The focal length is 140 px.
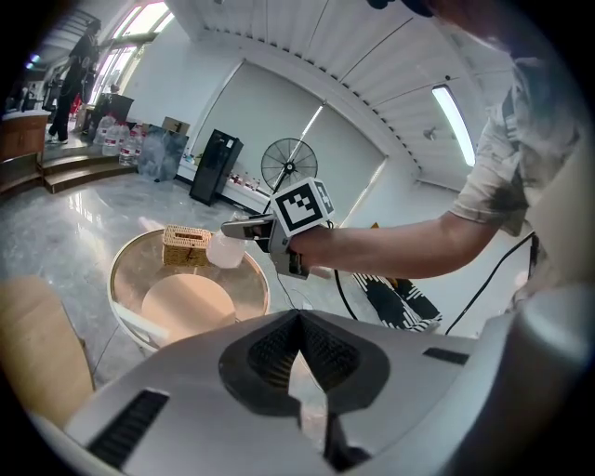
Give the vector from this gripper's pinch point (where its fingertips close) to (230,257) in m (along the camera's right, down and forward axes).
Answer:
(-0.143, -0.014, 0.152)

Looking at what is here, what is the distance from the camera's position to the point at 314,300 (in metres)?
1.547

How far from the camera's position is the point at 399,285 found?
2.452 meters

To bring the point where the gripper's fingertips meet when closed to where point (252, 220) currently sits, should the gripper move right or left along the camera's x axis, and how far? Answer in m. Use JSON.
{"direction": "left", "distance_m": 0.081}

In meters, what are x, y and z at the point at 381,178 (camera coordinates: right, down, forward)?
(2.008, -1.410, 2.947)

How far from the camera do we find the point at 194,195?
6.249 ft

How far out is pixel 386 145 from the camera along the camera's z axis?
2536mm

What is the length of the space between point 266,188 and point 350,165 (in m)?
1.916

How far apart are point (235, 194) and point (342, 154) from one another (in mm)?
2395

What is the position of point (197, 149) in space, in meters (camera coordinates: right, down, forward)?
(-2.011, -1.771, 2.183)

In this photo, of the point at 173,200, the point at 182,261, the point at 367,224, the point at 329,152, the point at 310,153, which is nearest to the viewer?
the point at 182,261

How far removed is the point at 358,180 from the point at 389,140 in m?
1.144

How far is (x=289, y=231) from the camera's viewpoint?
0.639ft

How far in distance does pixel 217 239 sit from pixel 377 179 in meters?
3.646

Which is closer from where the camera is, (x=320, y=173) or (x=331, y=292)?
(x=331, y=292)

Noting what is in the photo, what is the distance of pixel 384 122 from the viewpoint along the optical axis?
2.181 meters

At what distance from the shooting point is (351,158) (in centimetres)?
277.4

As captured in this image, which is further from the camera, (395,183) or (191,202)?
(395,183)

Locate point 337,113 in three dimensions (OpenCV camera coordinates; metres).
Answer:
(0.809, -2.574, 2.306)

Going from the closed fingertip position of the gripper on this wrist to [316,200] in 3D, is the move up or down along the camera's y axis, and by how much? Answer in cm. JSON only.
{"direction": "up", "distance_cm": 10.3}

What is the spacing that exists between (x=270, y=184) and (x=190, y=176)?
1664 mm

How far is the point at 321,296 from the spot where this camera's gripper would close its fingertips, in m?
1.754

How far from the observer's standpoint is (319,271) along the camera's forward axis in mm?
2077

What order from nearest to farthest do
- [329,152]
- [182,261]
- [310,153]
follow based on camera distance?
[182,261] → [310,153] → [329,152]

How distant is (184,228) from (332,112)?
131.28 inches

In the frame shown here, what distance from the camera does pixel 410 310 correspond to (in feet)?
6.117
